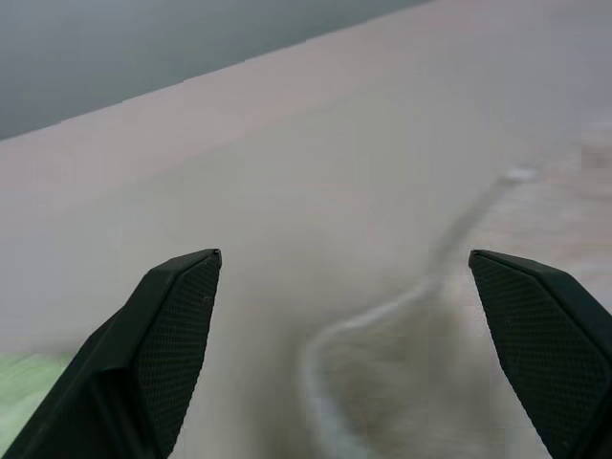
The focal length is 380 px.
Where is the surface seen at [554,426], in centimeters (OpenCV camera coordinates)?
(4.7, 3.7, 7.0)

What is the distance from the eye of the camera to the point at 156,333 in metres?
0.065

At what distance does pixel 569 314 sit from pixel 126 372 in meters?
0.076

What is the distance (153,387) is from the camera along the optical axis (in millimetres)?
64

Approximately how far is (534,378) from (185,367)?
0.236ft

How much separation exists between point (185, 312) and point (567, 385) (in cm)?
7.3

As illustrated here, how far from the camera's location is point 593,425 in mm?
61

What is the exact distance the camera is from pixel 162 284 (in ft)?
0.238

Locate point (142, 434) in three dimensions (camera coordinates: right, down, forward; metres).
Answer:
(-0.028, 0.035, 0.064)

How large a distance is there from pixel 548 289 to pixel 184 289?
0.235 feet

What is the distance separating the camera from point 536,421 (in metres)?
0.075

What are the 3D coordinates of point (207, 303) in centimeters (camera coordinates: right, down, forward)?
(-2.4, 1.8, 9.2)

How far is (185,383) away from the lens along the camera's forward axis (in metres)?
0.077

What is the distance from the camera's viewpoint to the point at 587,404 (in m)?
0.062

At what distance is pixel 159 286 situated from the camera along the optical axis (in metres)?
0.072

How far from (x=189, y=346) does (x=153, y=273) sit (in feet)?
0.057

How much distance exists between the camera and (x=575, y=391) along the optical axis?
0.213 feet
